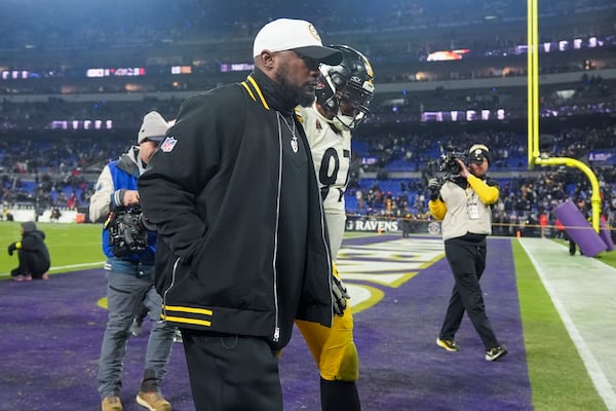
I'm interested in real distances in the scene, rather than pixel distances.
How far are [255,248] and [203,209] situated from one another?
0.25 meters

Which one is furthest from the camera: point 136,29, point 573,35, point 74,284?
point 136,29

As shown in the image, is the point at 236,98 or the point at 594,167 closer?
the point at 236,98

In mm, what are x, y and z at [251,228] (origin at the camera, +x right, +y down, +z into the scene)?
(-197, 80, 2066)

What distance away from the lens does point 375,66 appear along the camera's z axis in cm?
5438

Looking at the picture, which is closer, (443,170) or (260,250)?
(260,250)

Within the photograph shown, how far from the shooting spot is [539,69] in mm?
49125

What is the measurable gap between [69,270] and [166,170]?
11.0 m

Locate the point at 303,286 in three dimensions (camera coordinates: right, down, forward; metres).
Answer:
(-0.02, 0.31, 2.31)

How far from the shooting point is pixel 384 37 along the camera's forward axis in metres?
55.7

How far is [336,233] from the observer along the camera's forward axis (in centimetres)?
333

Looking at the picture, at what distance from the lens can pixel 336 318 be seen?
3.09 meters

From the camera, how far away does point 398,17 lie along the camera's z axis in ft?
186

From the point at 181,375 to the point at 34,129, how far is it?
59.3 metres

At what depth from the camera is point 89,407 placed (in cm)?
387

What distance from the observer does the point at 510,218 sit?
33.8m

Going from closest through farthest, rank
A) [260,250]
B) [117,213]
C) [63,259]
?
[260,250] < [117,213] < [63,259]

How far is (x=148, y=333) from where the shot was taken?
6.29 m

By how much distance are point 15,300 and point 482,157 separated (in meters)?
6.45

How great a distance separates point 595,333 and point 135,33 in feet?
213

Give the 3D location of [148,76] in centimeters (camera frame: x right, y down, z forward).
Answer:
(-1599, -1291, 5981)

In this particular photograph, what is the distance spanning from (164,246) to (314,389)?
8.45 ft
